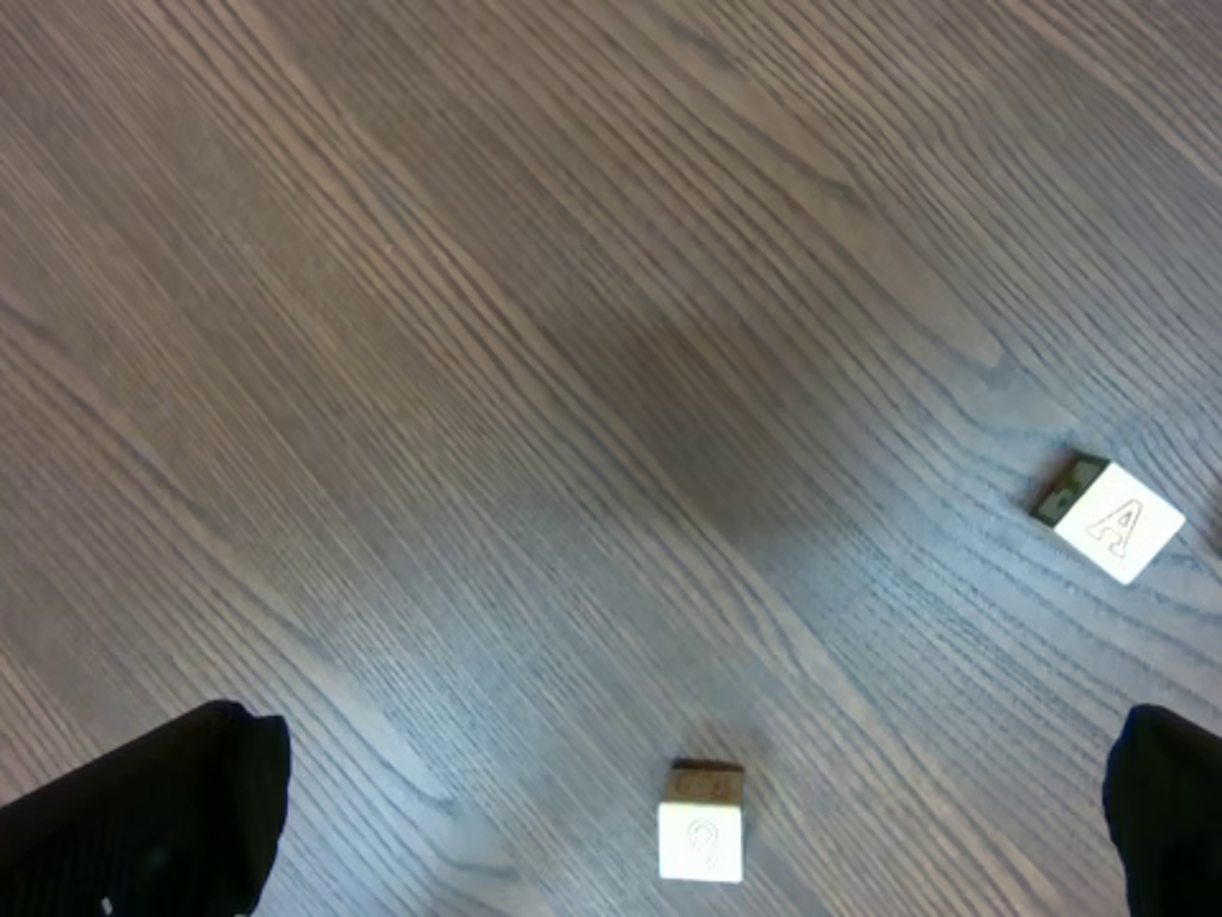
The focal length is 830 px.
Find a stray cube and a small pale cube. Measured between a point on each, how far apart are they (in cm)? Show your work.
Stray cube: pixel (1106, 513), depth ≈ 27.1 cm
Small pale cube: pixel (698, 813), depth ≈ 30.3 cm
Gap in the image plane ≈ 17.4 cm
Depth gap = 30.3 − 27.1 = 3.2 cm
Distance = √(gap in the image plane² + depth gap²) = √(17.4² + 3.2²) = 17.7 cm
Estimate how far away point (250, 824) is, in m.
0.091
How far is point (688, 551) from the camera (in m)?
0.326
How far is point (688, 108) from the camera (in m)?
0.312
